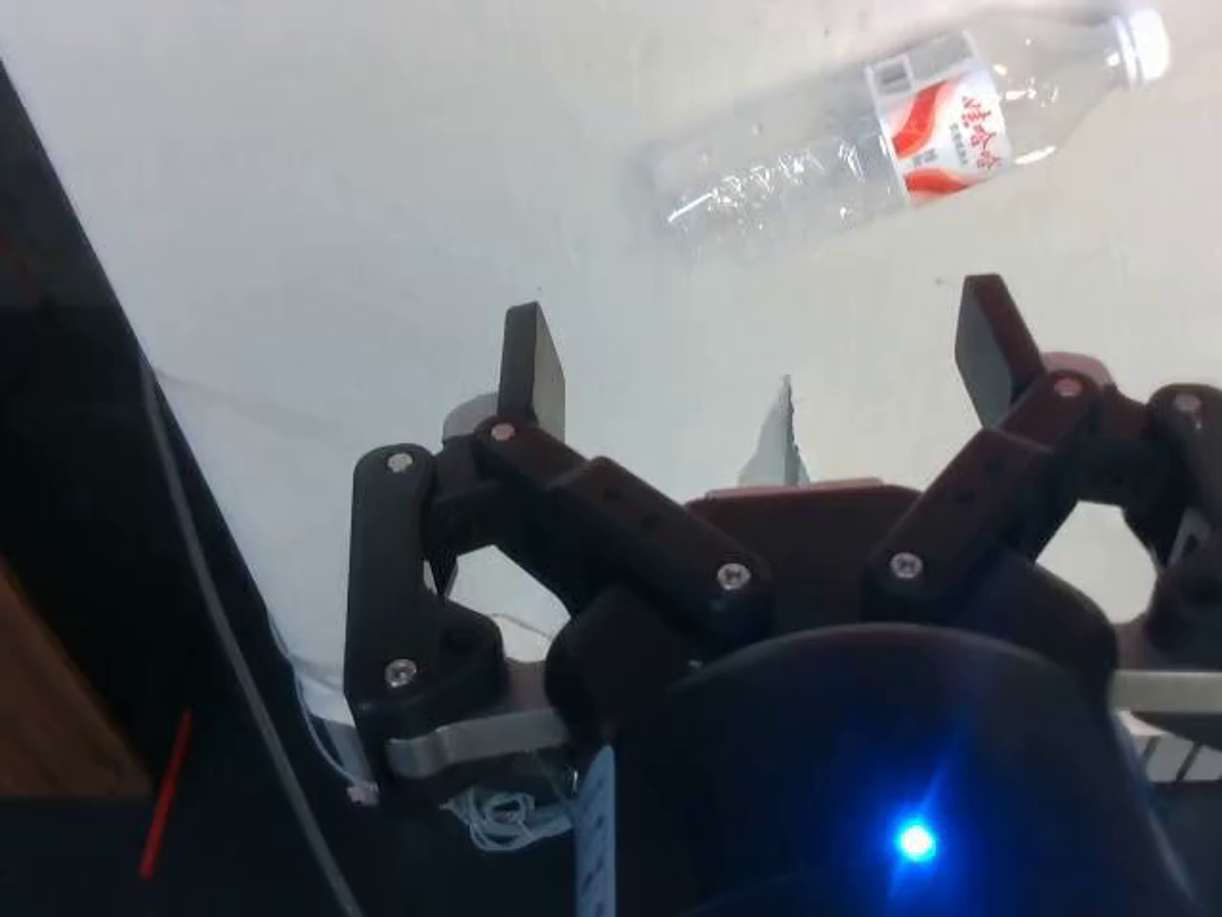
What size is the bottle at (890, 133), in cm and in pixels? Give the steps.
Actual span ≈ 23.8 cm
Edge pixels: (664, 215), (1166, 35)
Span in pixels = sqrt((1166 - 664)^2 + (215 - 35)^2) = 533 px
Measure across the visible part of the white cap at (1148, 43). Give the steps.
Actual span ≈ 1.9 cm
Edge pixels: (1121, 51), (1167, 39)
Span in pixels = sqrt((1167 - 1121)^2 + (51 - 39)^2) = 48 px
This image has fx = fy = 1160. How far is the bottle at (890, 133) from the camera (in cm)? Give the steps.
Depth = focal length * actual span / span in pixels = 1160 * 23.8 / 533 = 51.8 cm
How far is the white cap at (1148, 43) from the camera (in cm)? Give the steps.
Depth = focal length * actual span / span in pixels = 1160 * 1.9 / 48 = 45.9 cm
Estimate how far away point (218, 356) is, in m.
0.675
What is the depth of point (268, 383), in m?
0.690
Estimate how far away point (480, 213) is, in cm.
60.5
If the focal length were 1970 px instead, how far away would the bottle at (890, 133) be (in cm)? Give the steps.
Depth = focal length * actual span / span in pixels = 1970 * 23.8 / 533 = 88.0 cm
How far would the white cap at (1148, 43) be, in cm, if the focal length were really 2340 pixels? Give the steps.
Depth = focal length * actual span / span in pixels = 2340 * 1.9 / 48 = 92.6 cm
